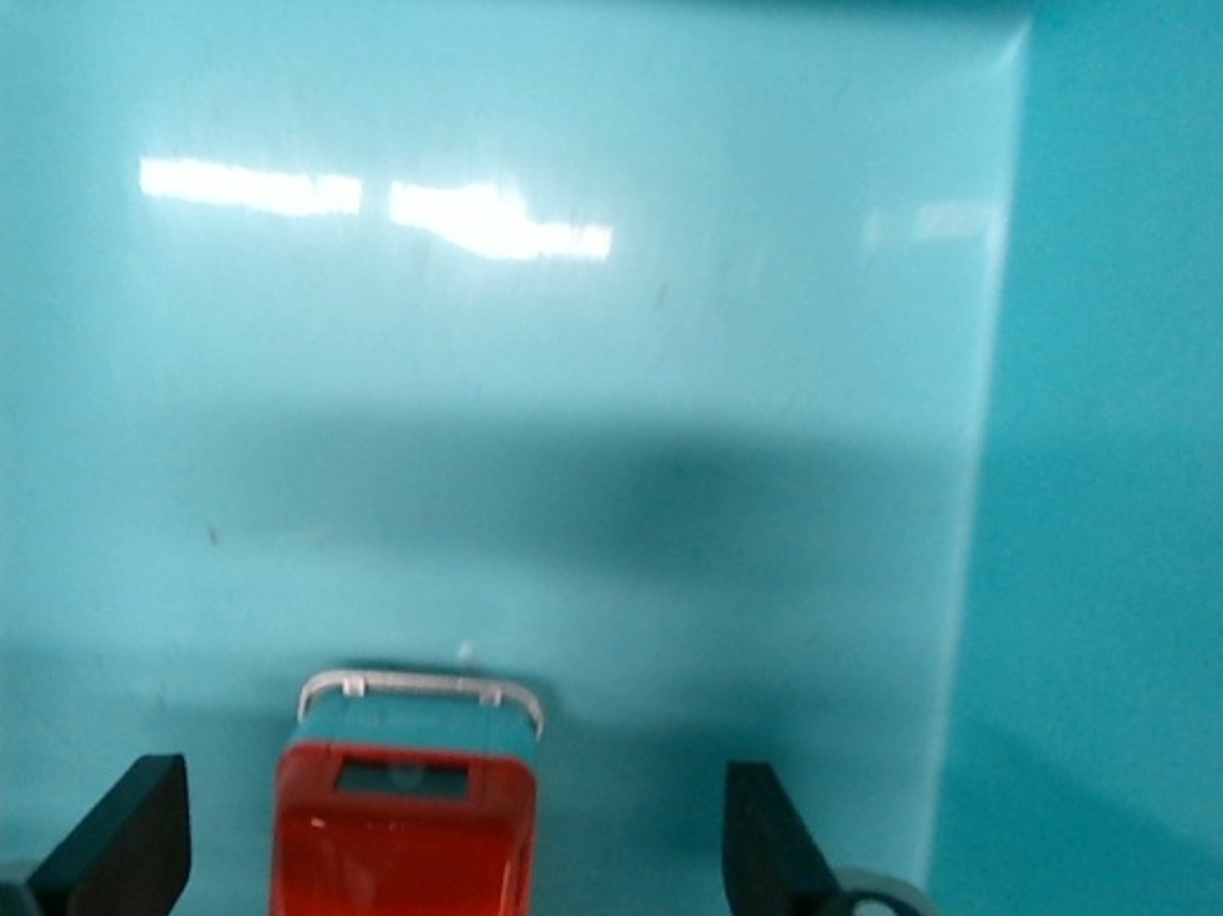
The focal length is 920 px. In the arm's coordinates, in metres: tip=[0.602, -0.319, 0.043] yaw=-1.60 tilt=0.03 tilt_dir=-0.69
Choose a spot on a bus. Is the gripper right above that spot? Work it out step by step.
Bus: at (402, 855)
Where the gripper would land: (465, 784)
Gap right in the image ≈ -0.010 m
Gap up in the image ≈ -0.006 m
Image right, in the arm's axes = (cos(yaw), sin(yaw)) = (cos(-1.60), sin(-1.60)) = (-0.029, -1.000)
Image up, in the arm's axes = (-sin(yaw), cos(yaw)) = (1.000, -0.029)
Move = gap right · image right + gap up · image up = -0.010 · (-0.029, -1.000) + (-0.006) · (1.000, -0.029) = (-0.006, 0.010) m
New position = tip + move = (0.602, -0.319) + (-0.006, 0.010) = (0.596, -0.309) m
Distance to move = √((-0.006)² + 0.010²) = 0.012 m
Lined up (within 0.02 m)? 0.012 < 0.02, so yes
